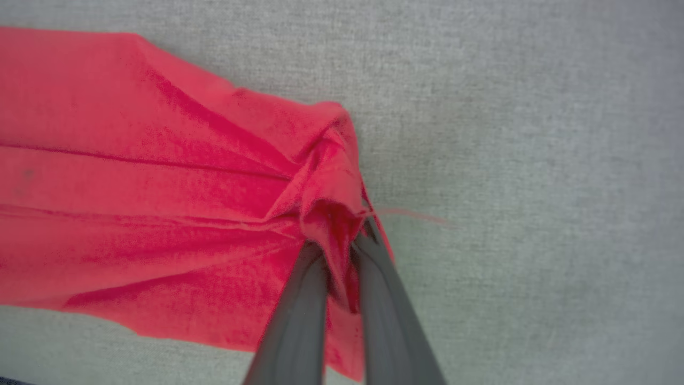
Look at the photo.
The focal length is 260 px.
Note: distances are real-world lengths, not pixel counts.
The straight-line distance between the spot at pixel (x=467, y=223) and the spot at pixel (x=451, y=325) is 5 cm.
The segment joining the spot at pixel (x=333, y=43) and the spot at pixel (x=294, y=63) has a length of 2 cm.
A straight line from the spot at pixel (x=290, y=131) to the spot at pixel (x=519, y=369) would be 15 cm long.
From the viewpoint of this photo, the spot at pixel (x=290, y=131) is 10 cm away.
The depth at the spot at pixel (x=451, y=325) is 12 cm.
